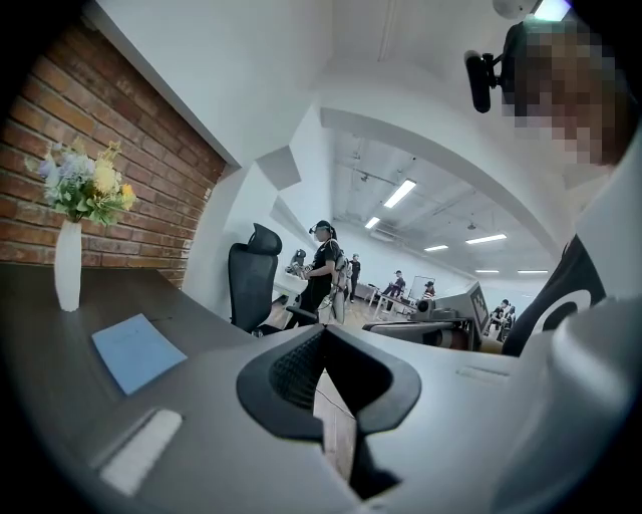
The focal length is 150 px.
[request] What's the depth of the surface at (x=204, y=192) in this frame?
A) 138 cm
B) 16 cm
C) 33 cm
D) 67 cm
[reply] D
[request] What's the depth of the surface at (x=411, y=250) in this frame?
A) 992 cm
B) 471 cm
[reply] B
[request] What's the depth of the surface at (x=186, y=258) in this frame?
A) 40 cm
B) 23 cm
C) 121 cm
D) 69 cm
[reply] D
[request] What's the depth of the surface at (x=388, y=265) in this frame?
A) 229 cm
B) 998 cm
C) 478 cm
[reply] C
[request] What's the depth of the surface at (x=429, y=175) in this frame?
A) 228 cm
B) 365 cm
C) 89 cm
D) 142 cm
[reply] A
